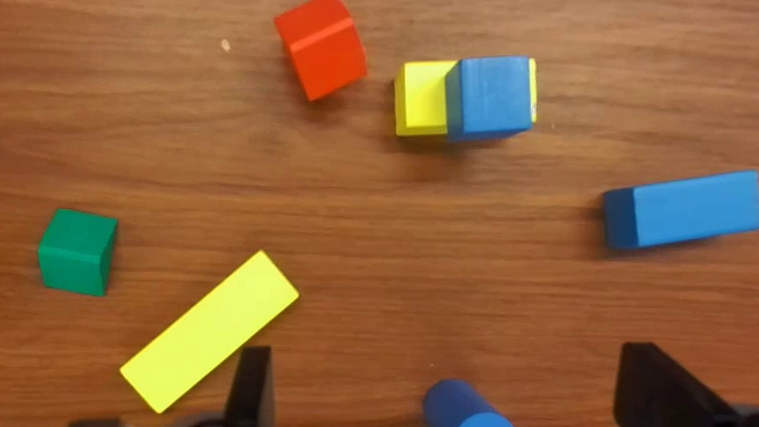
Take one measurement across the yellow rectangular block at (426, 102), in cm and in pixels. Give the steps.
True size ≈ 3.3 cm
Edge pixels: (426, 61), (426, 135)
Size in pixels = 135 - 61 = 74 px
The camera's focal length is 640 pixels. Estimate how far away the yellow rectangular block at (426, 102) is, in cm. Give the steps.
Depth = focal length * true size / size in pixels = 640 * 3.3 / 74 = 28.5 cm
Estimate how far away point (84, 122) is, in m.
0.32
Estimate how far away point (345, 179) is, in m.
0.33
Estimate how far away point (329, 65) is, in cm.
28.2
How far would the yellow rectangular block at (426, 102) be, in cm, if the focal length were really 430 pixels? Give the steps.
Depth = focal length * true size / size in pixels = 430 * 3.3 / 74 = 19.2 cm
